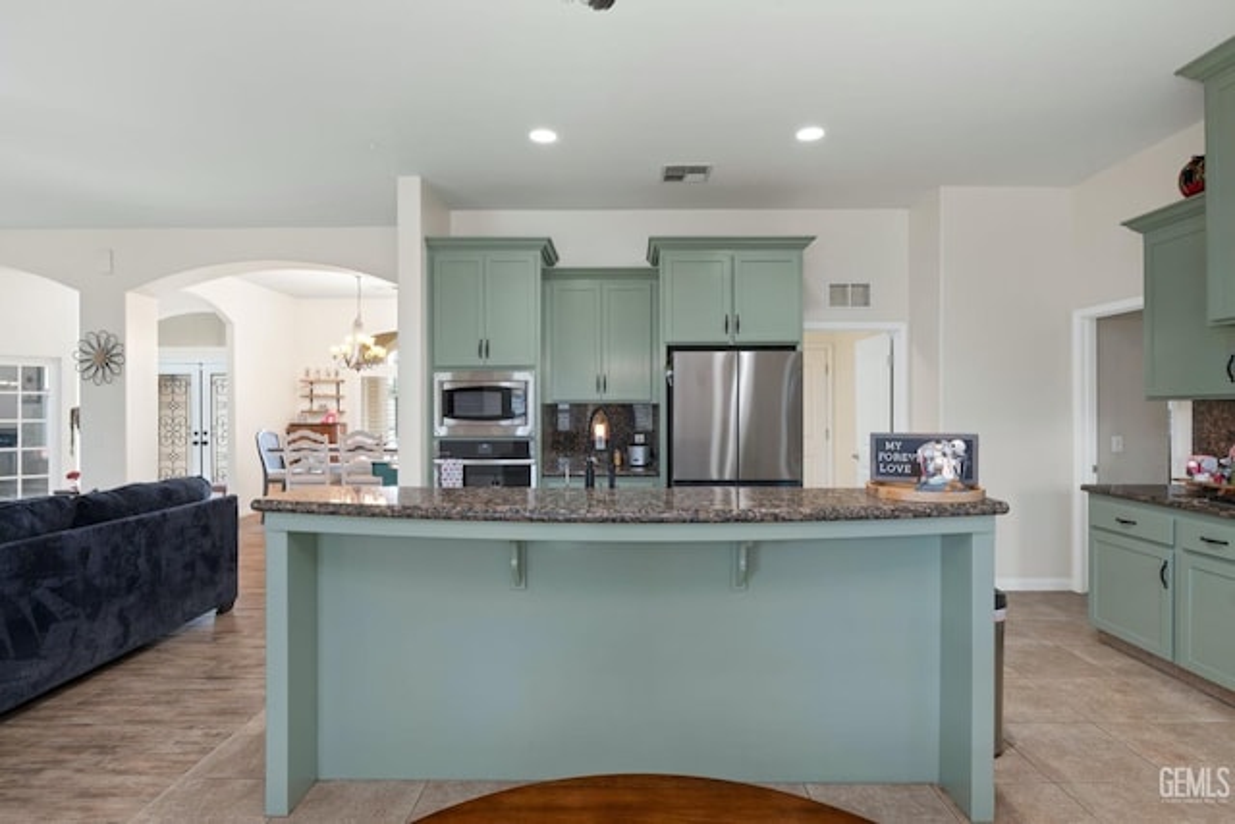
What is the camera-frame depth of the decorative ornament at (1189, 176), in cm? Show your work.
Edges: (1192, 156), (1191, 197)
Real span parallel to the image plane ≈ 20.2 cm
Apparent span = sqrt((1192 - 1191)^2 + (197 - 156)^2) = 41 px
Focal length ≈ 690 px
Distance = focal length * real span / apparent span = 690 * 20.2 / 41 = 340.0 cm
